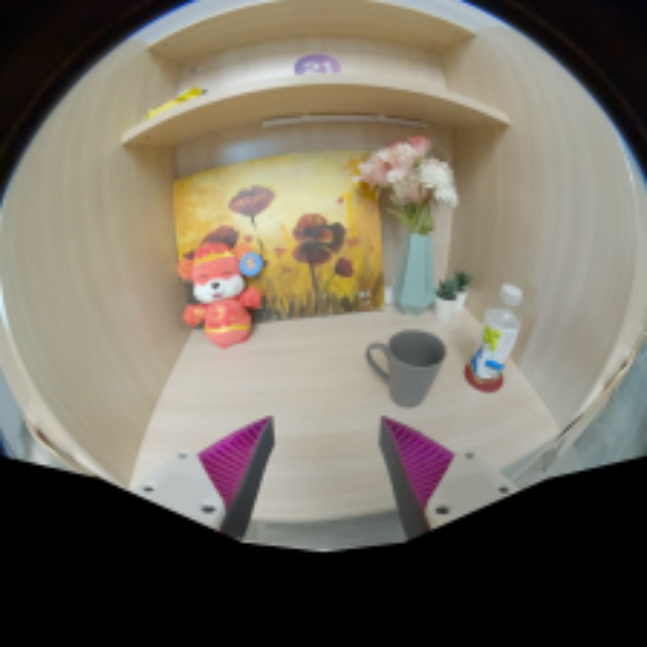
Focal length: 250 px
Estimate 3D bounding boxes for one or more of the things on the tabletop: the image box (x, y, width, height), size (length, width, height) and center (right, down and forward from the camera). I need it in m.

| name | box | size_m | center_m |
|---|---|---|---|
| gray mug | [367, 329, 78, 78] | [0.111, 0.092, 0.105] | [0.130, 0.080, 0.370] |

